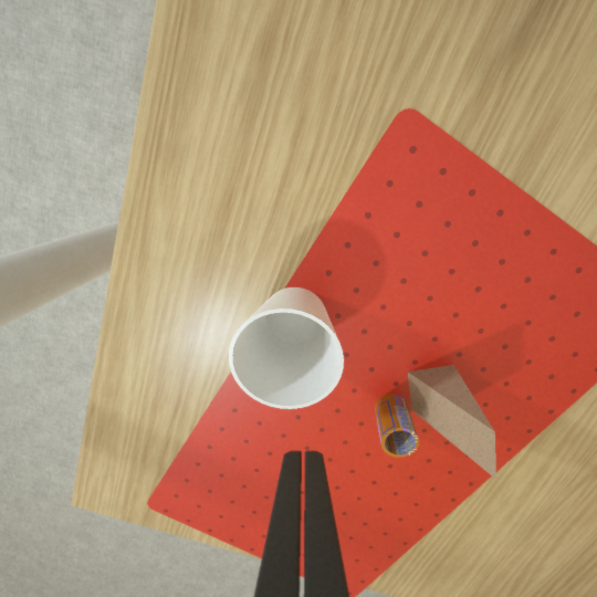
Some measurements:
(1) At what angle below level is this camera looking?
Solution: Approx. 68 deg.
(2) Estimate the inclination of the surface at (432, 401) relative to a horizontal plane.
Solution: Approx. 64 deg.
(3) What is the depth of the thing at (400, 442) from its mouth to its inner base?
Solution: Approx. 5.0 cm.
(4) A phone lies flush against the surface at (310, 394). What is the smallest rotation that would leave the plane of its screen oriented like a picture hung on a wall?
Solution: Approx. 10 deg.
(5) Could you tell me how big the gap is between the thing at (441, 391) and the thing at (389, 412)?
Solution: Approx. 0.5 cm.
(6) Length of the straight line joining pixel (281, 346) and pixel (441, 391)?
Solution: Approx. 16.3 cm.
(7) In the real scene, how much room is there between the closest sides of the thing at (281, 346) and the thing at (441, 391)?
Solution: Approx. 10.3 cm.
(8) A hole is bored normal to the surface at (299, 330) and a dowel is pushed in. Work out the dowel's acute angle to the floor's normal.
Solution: Approx. 0 deg.
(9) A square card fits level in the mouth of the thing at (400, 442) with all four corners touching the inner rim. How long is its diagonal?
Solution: Approx. 3.1 cm.
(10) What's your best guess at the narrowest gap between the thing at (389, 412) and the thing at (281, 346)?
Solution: Approx. 9.3 cm.
